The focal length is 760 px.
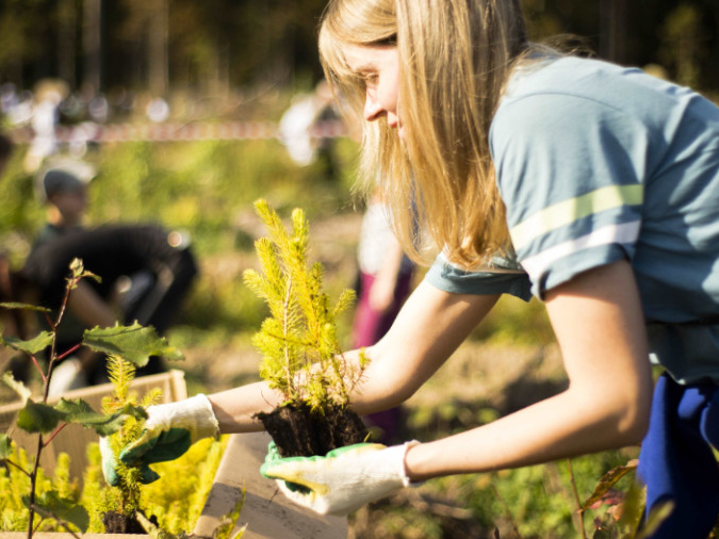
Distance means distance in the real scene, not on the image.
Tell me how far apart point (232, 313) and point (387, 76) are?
531 cm

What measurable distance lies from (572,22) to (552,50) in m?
23.6

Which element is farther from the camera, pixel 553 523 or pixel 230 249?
pixel 230 249

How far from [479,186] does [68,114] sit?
61.3 ft

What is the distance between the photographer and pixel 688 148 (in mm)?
970

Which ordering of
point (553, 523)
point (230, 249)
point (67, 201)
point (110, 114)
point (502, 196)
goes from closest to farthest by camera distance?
point (502, 196), point (553, 523), point (67, 201), point (230, 249), point (110, 114)

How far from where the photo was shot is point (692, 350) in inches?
42.3

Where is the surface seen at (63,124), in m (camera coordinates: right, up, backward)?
(-6.77, 3.32, -17.27)

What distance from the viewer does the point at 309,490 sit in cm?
122

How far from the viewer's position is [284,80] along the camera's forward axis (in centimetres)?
2930

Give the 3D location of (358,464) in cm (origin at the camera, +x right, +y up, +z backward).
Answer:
(0, -29, -115)

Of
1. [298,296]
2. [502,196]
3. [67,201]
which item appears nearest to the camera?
[502,196]

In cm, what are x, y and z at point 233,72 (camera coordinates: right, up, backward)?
(-523, 818, -3159)

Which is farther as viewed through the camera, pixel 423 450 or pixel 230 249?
pixel 230 249

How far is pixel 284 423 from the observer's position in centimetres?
125

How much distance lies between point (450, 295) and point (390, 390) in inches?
8.3

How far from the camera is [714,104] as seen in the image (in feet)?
3.48

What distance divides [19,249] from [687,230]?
24.9 feet

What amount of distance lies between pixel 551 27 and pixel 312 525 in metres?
18.4

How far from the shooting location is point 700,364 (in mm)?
1083

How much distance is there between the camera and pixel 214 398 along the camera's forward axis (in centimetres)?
140

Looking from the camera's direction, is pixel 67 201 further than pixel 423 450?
Yes

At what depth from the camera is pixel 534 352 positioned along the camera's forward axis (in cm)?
493
